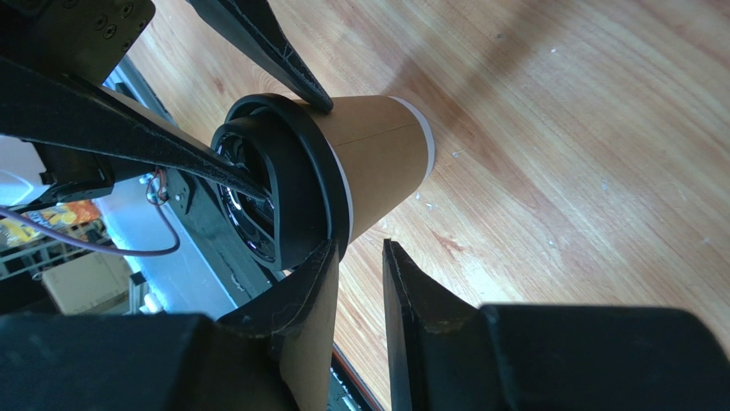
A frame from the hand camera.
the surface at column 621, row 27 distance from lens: 14.3 cm
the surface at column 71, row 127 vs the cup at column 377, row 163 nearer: the surface at column 71, row 127
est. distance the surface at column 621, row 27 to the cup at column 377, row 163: 11.1 cm
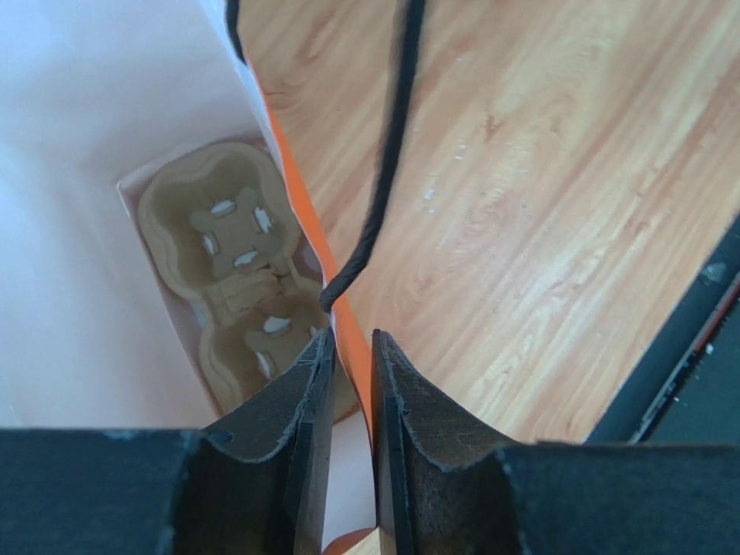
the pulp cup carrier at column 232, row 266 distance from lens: 35.6 cm
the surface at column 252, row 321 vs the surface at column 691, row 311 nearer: the surface at column 252, row 321
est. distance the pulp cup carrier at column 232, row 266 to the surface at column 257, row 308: 3.5 cm
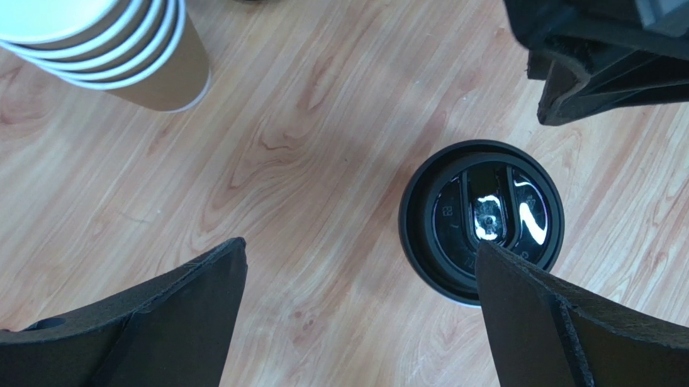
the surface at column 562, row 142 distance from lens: 32.1 cm
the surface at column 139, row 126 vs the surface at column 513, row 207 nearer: the surface at column 513, row 207
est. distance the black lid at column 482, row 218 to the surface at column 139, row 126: 26.6 cm
